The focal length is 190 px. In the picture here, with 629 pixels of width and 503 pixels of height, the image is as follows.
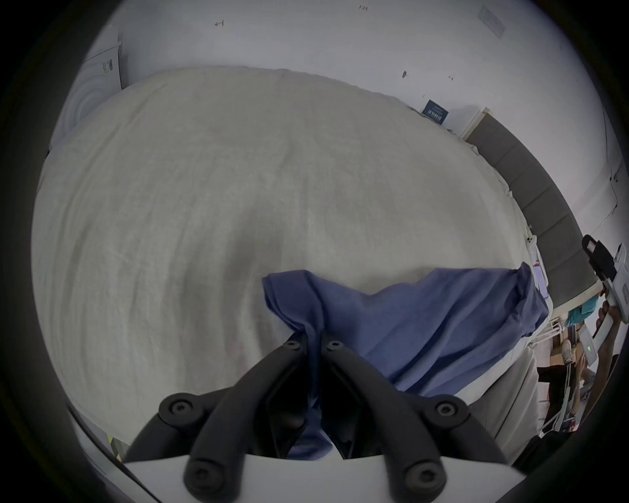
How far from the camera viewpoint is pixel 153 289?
0.361 feet

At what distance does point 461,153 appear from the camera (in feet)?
1.742

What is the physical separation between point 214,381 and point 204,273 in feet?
0.270

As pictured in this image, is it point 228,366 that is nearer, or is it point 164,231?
point 228,366

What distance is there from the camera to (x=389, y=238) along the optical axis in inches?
7.84

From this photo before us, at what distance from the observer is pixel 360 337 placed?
0.405 feet

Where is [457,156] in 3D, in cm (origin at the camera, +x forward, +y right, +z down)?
(48.7, 52.1, -35.2)

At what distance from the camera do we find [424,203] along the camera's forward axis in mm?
257

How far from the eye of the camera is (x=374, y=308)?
134mm

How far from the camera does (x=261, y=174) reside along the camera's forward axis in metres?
0.188

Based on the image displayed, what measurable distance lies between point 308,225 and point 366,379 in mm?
140

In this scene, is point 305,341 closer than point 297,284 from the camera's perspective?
Yes

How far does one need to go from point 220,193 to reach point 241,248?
0.067m

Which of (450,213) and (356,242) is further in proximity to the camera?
(450,213)

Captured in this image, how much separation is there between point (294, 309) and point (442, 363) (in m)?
0.170

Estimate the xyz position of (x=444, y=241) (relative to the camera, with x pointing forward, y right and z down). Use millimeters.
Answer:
(234, 192, -16)

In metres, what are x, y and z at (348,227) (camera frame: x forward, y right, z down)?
(0.189, 0.034, -0.026)

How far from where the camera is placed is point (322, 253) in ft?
0.547

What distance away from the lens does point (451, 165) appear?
0.403 meters

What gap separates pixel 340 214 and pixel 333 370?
0.510 feet

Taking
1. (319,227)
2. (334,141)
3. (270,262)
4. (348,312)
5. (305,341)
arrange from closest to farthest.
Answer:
(305,341)
(348,312)
(270,262)
(319,227)
(334,141)

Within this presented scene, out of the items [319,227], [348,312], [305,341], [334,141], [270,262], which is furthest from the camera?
[334,141]

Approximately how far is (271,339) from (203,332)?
0.051 meters
